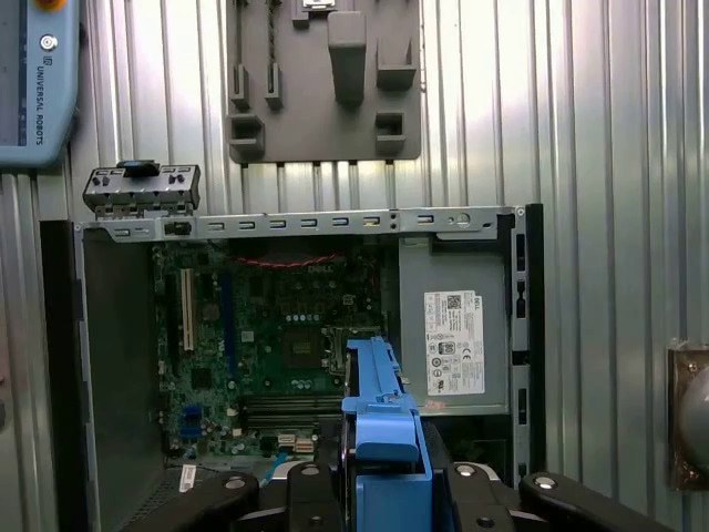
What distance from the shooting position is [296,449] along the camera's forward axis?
0.466m

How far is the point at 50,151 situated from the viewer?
0.450 metres

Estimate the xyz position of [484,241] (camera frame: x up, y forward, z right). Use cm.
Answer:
(2.2, 31.2, 9.3)

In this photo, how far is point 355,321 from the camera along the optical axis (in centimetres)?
46.4

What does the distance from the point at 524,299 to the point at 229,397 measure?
1.061 feet

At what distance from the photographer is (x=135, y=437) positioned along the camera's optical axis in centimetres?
40.5

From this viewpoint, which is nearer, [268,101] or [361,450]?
[361,450]

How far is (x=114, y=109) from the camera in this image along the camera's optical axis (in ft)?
1.581

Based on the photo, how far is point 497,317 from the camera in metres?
0.324

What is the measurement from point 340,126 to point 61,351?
0.332m

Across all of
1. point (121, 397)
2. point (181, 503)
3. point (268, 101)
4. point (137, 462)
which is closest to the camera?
point (181, 503)

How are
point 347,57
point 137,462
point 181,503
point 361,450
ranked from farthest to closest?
1. point 137,462
2. point 347,57
3. point 361,450
4. point 181,503

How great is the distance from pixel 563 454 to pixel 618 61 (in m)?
0.439

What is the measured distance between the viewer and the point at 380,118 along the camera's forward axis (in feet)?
1.441

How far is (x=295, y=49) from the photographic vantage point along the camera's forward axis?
468mm

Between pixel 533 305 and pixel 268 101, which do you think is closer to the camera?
pixel 533 305

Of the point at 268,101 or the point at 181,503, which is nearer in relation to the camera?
the point at 181,503

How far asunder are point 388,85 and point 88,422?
413 mm

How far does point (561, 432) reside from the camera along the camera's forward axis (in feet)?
1.606

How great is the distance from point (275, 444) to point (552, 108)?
0.475 meters

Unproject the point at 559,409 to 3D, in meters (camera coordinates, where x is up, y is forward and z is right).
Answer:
(-0.155, 0.489, 0.231)

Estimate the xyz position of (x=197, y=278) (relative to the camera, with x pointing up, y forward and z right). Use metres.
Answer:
(-0.007, 0.466, -0.167)

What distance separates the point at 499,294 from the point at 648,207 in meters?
0.280
